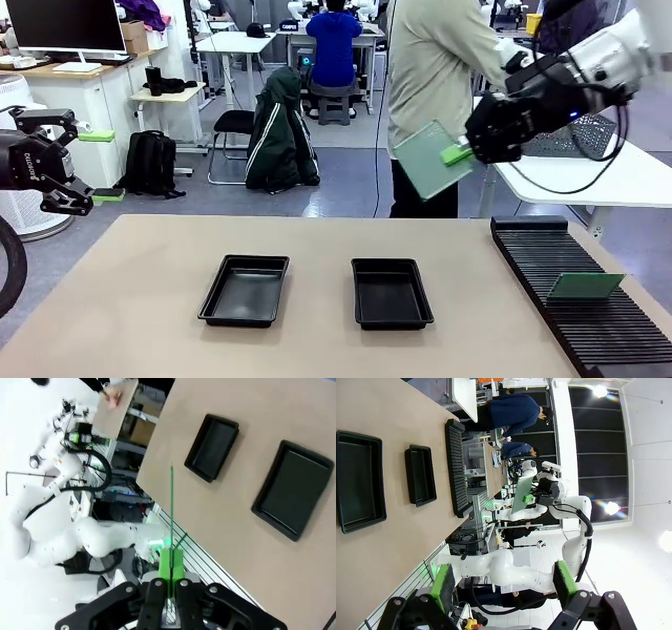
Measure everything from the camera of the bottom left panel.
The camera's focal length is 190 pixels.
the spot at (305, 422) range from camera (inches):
14
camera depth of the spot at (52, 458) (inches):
25
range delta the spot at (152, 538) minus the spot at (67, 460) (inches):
9
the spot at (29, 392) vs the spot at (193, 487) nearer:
spot at (193, 487)
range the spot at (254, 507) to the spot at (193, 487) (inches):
10
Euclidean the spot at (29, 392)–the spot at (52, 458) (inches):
109
